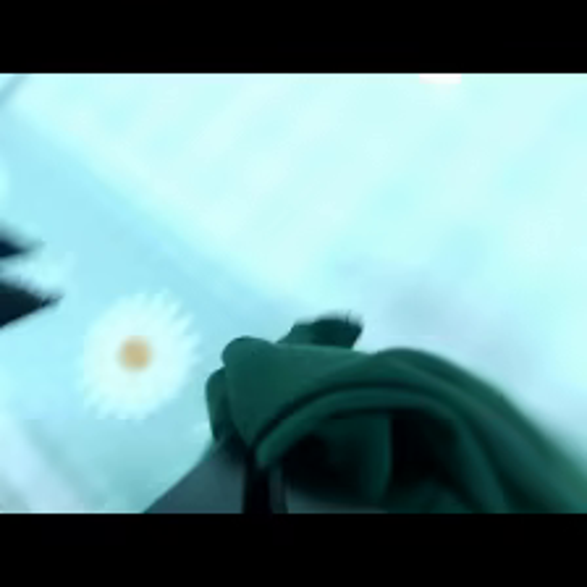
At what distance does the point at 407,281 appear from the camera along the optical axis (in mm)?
512

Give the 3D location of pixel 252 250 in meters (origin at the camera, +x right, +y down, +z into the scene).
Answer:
(-0.002, -0.072, 0.570)

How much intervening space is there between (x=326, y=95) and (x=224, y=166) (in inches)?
4.86

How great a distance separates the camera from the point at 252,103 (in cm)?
62.5

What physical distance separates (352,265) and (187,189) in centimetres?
19.8

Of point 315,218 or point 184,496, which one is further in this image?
point 315,218

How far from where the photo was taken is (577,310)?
0.459 m

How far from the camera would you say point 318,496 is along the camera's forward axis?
0.139 metres

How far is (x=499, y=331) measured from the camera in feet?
1.552

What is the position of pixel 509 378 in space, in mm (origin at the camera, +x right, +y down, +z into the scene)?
(195, 40, 459)

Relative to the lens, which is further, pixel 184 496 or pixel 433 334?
pixel 433 334

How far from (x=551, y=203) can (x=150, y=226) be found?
0.372 m

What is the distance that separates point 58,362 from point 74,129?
281 mm

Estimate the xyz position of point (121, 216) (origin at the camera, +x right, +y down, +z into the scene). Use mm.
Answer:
(-141, -116, 635)

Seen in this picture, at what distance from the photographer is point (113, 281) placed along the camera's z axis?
0.611 m

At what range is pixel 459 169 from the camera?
1.738 feet

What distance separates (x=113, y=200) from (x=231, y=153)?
138 mm

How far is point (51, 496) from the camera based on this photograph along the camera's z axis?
56.7 centimetres

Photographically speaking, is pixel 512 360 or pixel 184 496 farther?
pixel 512 360

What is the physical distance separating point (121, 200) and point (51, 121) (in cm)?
16.4

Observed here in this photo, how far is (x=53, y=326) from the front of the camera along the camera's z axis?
2.032 ft
